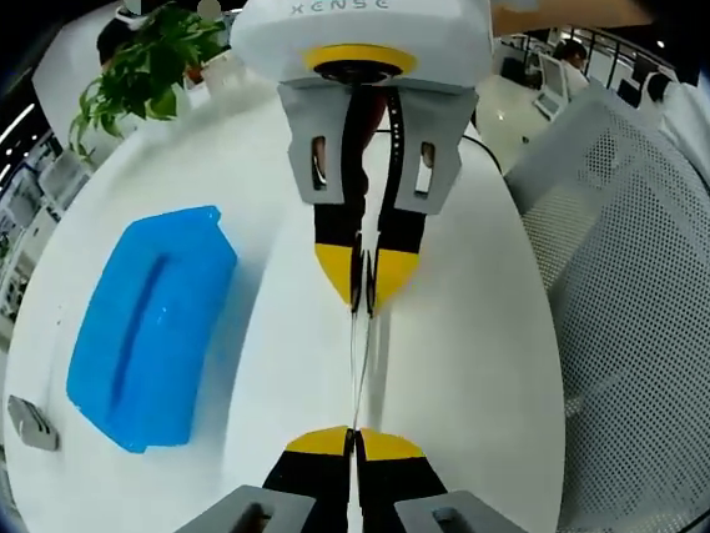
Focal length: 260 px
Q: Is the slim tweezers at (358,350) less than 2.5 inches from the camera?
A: no
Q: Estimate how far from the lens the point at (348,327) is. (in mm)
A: 163 millimetres
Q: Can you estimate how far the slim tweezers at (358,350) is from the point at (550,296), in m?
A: 0.163 metres
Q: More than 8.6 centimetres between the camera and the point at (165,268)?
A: yes
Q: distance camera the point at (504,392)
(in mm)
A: 128 millimetres
